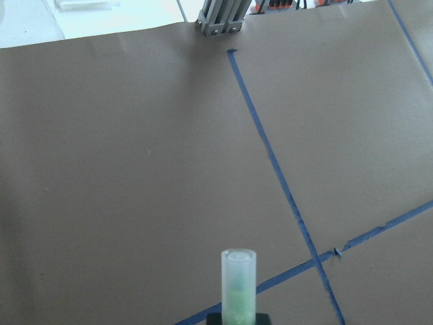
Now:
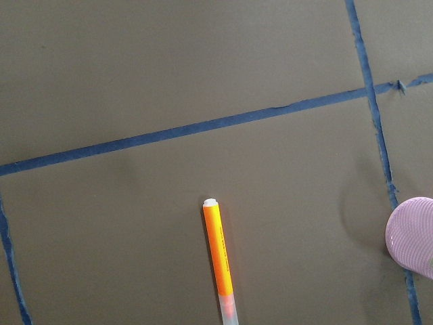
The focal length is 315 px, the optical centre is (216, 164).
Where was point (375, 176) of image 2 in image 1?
out of view
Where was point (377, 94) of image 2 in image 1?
[322, 262]
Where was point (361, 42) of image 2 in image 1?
[302, 223]
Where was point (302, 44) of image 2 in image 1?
[259, 232]
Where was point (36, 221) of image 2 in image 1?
out of view
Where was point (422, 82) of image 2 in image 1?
[351, 246]
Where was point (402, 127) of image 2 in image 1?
[346, 286]
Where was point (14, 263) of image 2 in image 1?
out of view
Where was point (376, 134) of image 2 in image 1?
[329, 296]
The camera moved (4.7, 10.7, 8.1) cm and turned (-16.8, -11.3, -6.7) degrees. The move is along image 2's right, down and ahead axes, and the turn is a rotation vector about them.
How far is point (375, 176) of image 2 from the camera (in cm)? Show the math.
Match in image 1: out of view, so can't triangulate
Depth by eye ≈ 34.4 cm
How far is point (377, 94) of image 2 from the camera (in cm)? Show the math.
Match in image 1: (322, 262)
Lens distortion: small
Corrected for the turn = (322, 262) rotated by (16.8, 11.3, 6.7) degrees = (382, 186)
Disparity in y = 186 - 94 = 92 px
Pixels from centre = 186 - 164 = 22 px
Depth = (focal length × move down - pixels from centre × move ahead) / disparity = (315 × 10.7 - 22 × 8.1) / 92 = (3370.5 - 178.2) / 92 = 3192.3 / 92 = 34.7 cm
